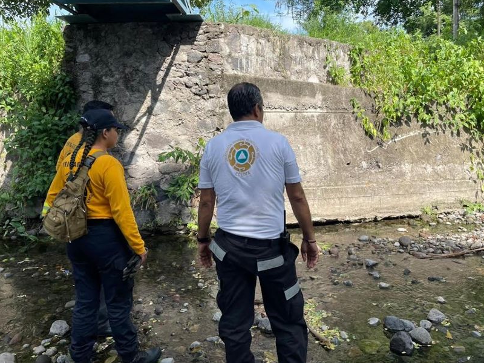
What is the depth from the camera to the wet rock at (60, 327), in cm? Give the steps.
Edge pixels: (49, 328), (69, 328)
Real size across the line of sight ≈ 15.5 cm
Size in the image = 69 - 49 = 20 px
Focal length ≈ 390 px
Distance = focal length · real size / size in the image = 390 · 15.5 / 20 = 302.2 cm
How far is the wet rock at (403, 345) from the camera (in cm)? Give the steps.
Edge pixels: (389, 344), (414, 344)
Real size across the line of sight ≈ 17.4 cm
Size in the image = 414 - 389 = 25 px
Distance = focal length · real size / size in the image = 390 · 17.4 / 25 = 271.4 cm
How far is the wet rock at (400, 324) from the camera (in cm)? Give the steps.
Edge pixels: (383, 320), (414, 328)
Real size across the line of sight ≈ 24.9 cm
Size in the image = √((414 - 383)² + (328 - 320)²) = 32 px
Distance = focal length · real size / size in the image = 390 · 24.9 / 32 = 303.5 cm
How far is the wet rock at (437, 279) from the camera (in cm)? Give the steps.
Edge pixels: (427, 278), (445, 280)
Real size across the line of sight ≈ 19.4 cm
Size in the image = √((445 - 427)² + (280 - 278)²) = 18 px
Distance = focal length · real size / size in the image = 390 · 19.4 / 18 = 420.3 cm
